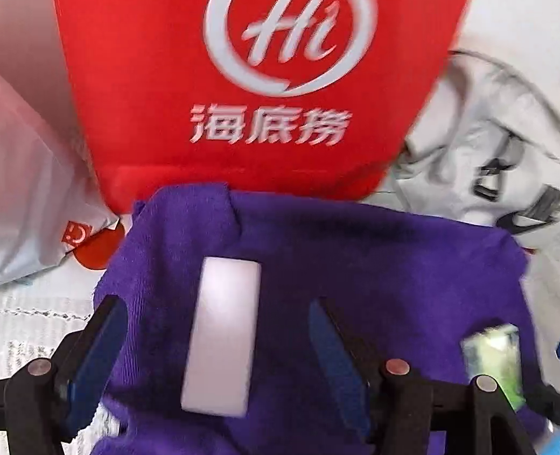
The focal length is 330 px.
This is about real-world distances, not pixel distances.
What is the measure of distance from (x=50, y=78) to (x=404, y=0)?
0.811ft

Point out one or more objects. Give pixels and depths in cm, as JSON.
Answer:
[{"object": "red paper bag", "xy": [224, 4], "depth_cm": 12.2}, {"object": "pale white rectangular block", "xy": [222, 337], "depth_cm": 15.5}, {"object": "folded purple fleece towel", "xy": [375, 289], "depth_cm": 25.0}]

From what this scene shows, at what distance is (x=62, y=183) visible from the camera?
0.186 meters

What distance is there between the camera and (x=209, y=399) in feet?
0.461

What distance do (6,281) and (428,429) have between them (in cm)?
23.5

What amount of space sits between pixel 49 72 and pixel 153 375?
23.0 centimetres

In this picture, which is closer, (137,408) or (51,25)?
(137,408)

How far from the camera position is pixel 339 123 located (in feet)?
0.661

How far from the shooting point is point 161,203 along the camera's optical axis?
20.2 cm

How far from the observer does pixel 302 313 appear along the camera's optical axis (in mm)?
224

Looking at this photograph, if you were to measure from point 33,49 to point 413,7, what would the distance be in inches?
10.50

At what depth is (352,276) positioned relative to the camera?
25.1cm

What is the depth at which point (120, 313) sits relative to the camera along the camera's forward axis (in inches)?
3.92

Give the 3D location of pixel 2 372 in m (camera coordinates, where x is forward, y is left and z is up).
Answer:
(0.142, 0.173, -0.099)

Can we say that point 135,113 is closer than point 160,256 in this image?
Yes

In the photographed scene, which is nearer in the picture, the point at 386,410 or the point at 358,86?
the point at 386,410

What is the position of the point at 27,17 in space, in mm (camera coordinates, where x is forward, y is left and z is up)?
(155, 181, 161)

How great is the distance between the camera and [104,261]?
0.683 ft
